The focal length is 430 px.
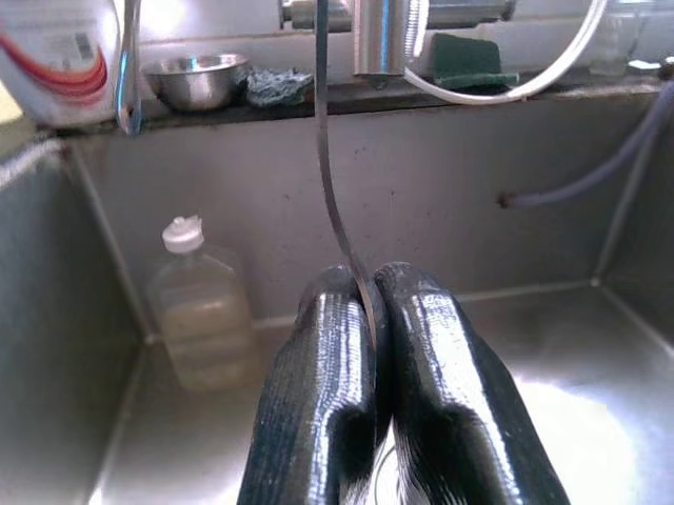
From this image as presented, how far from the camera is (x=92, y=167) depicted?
34.5cm

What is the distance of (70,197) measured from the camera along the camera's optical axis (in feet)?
1.08

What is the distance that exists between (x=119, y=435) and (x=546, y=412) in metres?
0.37

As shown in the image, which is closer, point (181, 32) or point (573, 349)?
point (181, 32)

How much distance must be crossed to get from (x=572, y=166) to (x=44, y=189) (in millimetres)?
462

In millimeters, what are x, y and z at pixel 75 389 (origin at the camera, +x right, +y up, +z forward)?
(-193, -100, 303)

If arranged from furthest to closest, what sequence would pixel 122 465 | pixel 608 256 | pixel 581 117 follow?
pixel 608 256, pixel 581 117, pixel 122 465

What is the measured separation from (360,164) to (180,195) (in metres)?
0.16

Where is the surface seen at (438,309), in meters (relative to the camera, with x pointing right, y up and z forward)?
(0.016, -0.009, 0.070)

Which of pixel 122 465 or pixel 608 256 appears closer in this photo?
pixel 122 465

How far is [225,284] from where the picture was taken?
365 mm

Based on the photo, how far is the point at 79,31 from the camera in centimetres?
30.2

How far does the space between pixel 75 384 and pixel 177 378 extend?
4.50 inches

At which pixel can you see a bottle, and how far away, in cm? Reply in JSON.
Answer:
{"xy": [201, 306], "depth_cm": 36.1}

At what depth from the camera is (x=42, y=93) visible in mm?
313

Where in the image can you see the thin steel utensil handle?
[324, 158]

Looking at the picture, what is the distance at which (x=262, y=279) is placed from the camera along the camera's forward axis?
0.43 m

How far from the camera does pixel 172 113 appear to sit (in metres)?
0.35

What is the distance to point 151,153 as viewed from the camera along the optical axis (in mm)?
348
